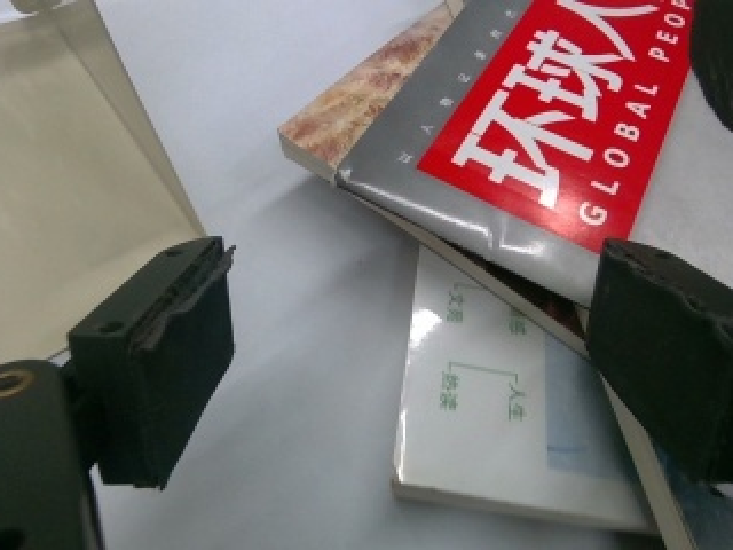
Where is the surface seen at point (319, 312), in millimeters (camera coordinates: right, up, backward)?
(-13, -10, -136)

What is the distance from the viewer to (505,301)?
11.8 centimetres

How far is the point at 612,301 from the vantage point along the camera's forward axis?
0.291 ft

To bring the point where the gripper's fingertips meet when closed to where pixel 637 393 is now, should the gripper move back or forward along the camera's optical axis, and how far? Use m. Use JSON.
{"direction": "back", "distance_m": 0.028}

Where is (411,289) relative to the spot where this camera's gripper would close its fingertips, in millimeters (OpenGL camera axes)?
(0, -2, -29)

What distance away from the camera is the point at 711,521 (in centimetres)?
7.8

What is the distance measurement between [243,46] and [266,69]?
1.6 centimetres

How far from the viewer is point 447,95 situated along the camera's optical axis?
5.33 inches

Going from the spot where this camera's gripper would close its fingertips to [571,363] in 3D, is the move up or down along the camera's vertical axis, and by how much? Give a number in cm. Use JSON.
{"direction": "down", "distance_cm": 1.8}

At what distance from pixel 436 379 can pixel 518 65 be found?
9.2 cm

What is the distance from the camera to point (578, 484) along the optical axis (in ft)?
0.326

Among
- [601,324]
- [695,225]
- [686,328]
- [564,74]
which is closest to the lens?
[686,328]

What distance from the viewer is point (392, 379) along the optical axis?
128 mm

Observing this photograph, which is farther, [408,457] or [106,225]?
[106,225]

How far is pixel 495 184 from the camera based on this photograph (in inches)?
4.75

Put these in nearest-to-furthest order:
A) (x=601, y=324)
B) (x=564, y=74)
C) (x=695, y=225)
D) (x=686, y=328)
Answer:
(x=686, y=328)
(x=601, y=324)
(x=695, y=225)
(x=564, y=74)

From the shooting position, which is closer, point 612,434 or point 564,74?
point 612,434

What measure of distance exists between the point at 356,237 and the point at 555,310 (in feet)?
0.202

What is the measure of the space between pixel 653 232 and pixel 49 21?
0.217 metres

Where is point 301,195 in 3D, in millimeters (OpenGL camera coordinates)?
(-20, 24, -155)

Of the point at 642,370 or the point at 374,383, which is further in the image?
the point at 374,383

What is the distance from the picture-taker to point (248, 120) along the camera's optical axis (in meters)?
0.169

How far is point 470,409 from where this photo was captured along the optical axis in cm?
10.6

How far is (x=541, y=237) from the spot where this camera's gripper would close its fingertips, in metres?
0.030

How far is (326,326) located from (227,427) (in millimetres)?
35

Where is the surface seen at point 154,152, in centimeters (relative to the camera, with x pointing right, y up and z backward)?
(-6.8, 3.9, -16.0)

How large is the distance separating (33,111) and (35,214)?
43mm
